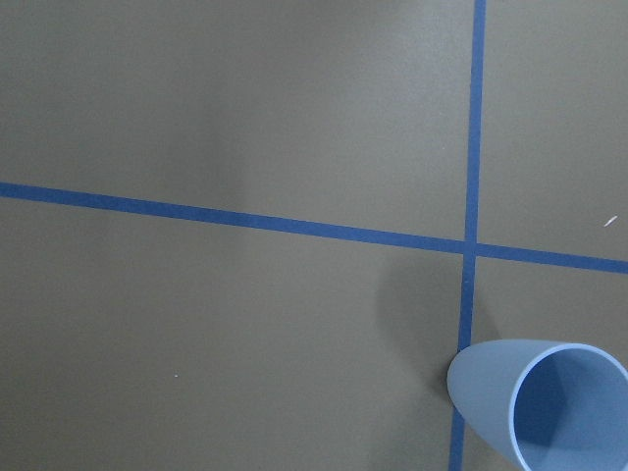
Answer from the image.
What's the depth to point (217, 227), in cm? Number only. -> 33.1
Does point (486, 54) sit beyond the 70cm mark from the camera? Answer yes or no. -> no
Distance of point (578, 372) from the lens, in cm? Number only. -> 27.9
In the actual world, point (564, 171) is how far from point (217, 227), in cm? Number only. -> 28.1
